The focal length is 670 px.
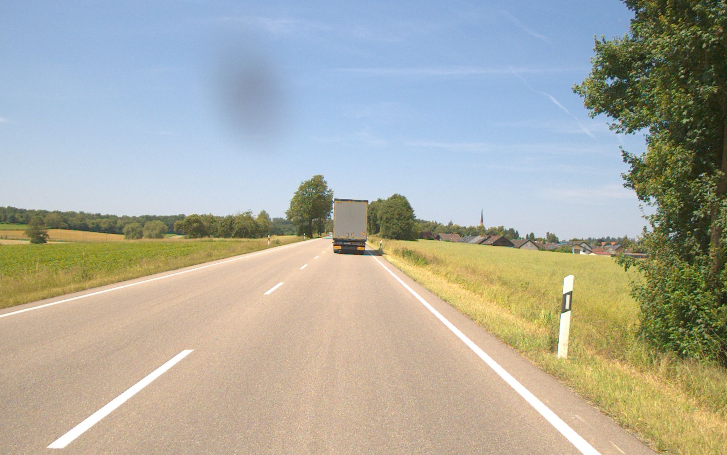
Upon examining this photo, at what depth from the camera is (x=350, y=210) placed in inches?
1956

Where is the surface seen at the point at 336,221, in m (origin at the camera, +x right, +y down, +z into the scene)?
(-1.97, -0.38, 49.68)

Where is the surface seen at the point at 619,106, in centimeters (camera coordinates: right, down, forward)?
(510, -230, 1328)

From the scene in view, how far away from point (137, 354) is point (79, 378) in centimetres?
134

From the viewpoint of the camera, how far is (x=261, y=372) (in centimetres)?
744

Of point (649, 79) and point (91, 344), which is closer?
point (91, 344)

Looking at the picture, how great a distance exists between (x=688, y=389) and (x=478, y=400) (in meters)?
3.55

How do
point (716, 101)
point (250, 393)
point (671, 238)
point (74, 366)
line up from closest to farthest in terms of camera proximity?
point (250, 393) → point (74, 366) → point (716, 101) → point (671, 238)

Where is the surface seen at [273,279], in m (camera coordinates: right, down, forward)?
(-2.94, 1.60, 21.89)

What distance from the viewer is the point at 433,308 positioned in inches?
562

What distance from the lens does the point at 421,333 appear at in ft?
34.7

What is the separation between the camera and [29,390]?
21.2ft

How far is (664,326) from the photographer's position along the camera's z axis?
34.8ft

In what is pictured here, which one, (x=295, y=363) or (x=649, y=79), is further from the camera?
(x=649, y=79)

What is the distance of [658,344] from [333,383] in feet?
21.3

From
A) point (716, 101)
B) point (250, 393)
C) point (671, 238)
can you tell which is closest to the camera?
point (250, 393)

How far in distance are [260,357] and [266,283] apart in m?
11.9

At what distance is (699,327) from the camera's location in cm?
971

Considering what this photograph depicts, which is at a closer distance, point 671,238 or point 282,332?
point 282,332

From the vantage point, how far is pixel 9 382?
678cm

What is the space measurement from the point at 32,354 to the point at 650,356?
8.38 metres

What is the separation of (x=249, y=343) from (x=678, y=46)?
24.2 ft

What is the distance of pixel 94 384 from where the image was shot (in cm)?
671
